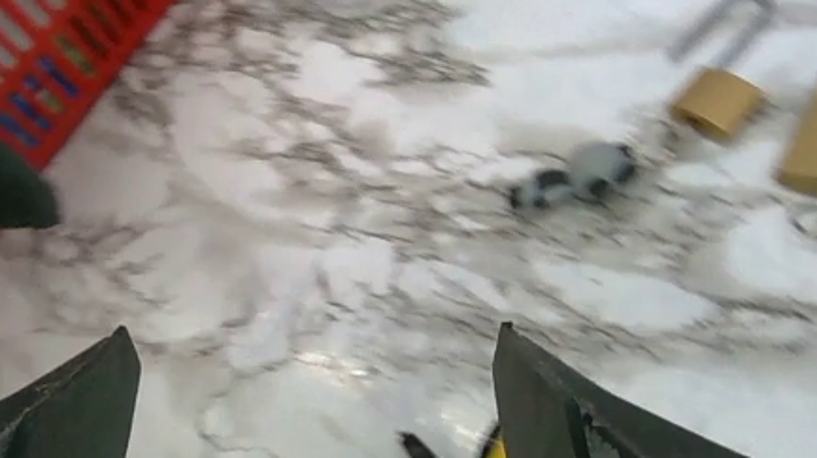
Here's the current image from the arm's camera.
(1) How much reach is still needed along the approach axis to get level with the small brass padlock located at (719, 100)? Report lengths in mm. Roughly is fine.
Solution: 177 mm.
(2) Say how far the tool tip is from the panda keychain. Report lengths in mm. Roughly is fine.
Solution: 214 mm.
(3) Relative to where the hand is now, is the small brass padlock located at (719, 100) left or right?
Solution: Right.
